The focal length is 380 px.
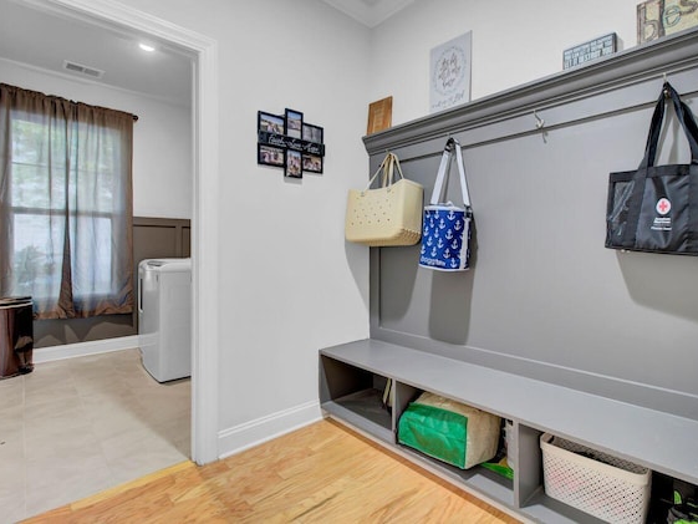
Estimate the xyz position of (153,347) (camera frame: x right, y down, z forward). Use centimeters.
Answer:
(-158, 70, 313)

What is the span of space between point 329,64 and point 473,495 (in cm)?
245

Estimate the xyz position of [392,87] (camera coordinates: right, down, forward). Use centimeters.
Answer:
(29, -113, 243)

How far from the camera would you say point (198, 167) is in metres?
1.86

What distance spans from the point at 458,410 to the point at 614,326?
74 cm

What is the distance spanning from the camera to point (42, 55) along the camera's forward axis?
3.27m

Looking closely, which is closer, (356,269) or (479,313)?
(479,313)

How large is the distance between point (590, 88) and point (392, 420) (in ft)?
5.73

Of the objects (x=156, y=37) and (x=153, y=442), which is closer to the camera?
(x=156, y=37)

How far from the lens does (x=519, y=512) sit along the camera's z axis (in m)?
1.37

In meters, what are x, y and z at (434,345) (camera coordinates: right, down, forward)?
(0.50, 0.49, 2.18)

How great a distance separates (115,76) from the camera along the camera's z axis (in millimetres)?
3657

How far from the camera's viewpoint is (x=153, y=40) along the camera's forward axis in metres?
1.76

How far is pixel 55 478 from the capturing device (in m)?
1.79

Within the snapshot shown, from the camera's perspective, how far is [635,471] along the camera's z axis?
4.27ft

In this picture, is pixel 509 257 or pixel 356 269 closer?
pixel 509 257

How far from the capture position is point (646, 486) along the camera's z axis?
1209 mm

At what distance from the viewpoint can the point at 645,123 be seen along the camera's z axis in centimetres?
141

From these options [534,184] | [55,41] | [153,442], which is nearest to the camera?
[534,184]

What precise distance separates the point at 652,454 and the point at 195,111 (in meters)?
2.27

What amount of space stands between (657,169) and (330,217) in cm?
163

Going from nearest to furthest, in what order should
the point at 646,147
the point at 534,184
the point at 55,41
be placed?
the point at 646,147 → the point at 534,184 → the point at 55,41

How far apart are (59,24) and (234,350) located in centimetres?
278
